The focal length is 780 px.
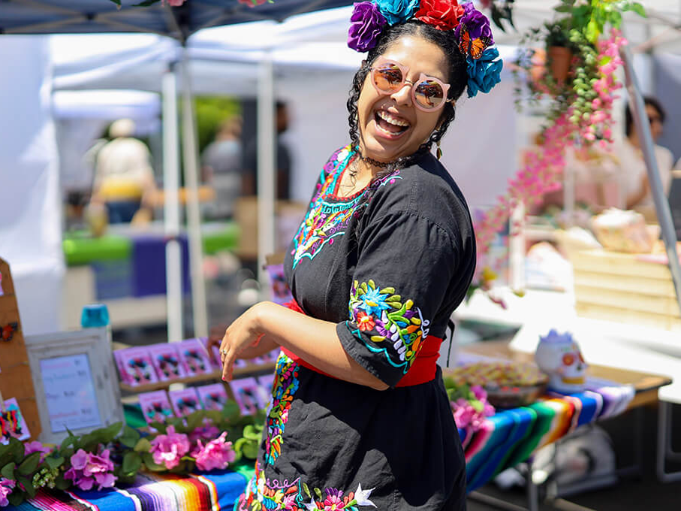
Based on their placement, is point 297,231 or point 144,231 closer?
point 297,231

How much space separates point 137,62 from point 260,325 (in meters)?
3.44

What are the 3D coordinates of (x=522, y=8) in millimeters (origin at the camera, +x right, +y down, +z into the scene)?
(831, -1128, 3567)

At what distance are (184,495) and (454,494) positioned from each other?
0.74 meters

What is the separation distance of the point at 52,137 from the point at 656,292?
2704 millimetres

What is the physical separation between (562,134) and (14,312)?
1.87m

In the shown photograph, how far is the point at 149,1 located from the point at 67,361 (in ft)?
3.25

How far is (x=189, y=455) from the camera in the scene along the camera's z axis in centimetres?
197

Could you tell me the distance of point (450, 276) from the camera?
1191 mm

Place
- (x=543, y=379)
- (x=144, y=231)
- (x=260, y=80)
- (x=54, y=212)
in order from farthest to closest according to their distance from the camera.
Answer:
(x=144, y=231), (x=260, y=80), (x=54, y=212), (x=543, y=379)

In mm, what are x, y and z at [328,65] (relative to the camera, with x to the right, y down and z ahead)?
(-85, -1341, 5472)

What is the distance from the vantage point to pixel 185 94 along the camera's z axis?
4071 millimetres

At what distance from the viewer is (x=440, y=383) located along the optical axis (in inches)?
56.7

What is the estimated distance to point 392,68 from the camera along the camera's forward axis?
4.29 feet

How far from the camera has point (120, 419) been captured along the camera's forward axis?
2.15m

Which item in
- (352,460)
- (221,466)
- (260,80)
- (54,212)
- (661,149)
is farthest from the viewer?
(260,80)

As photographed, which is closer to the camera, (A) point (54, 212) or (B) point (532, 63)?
(B) point (532, 63)

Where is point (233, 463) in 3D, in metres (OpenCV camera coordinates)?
(-0.28, 0.54, 2.02)

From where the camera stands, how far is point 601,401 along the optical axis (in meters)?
2.65

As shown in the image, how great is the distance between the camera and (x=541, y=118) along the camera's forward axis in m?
6.05

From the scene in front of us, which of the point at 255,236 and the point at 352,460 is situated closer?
the point at 352,460

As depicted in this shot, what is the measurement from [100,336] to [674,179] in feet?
8.24

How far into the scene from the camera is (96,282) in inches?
246
